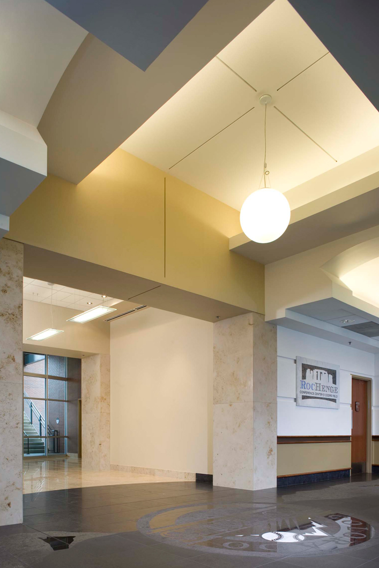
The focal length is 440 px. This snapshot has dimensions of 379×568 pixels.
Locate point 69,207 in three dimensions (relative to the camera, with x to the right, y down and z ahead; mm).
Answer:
(-1716, -1100, 6315)

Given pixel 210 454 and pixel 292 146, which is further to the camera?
pixel 210 454

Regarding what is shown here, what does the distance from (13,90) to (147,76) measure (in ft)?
4.26

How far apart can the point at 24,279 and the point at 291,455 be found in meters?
7.62

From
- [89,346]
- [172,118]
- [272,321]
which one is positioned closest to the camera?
[172,118]

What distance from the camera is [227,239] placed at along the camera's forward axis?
8.78m

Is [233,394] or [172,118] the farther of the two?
[233,394]

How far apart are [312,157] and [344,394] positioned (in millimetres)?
7056

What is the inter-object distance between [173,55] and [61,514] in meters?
5.76

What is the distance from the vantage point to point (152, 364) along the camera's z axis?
40.2ft

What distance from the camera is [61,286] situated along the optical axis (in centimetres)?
1170

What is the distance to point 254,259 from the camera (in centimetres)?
918

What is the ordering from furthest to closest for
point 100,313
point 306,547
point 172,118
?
point 100,313
point 172,118
point 306,547

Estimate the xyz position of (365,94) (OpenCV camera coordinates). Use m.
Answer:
(1.58, -1.70, 3.97)

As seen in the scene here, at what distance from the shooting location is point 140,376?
1262cm

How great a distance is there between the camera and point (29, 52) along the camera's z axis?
12.4ft

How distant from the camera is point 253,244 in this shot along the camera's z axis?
8439mm

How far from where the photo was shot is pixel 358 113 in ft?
20.6

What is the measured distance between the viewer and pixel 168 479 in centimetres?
1067

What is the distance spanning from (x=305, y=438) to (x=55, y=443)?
40.2 ft

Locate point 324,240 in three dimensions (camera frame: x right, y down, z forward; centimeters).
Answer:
(249, -81, 822)

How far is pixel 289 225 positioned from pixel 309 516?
4434mm

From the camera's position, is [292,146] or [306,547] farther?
[292,146]
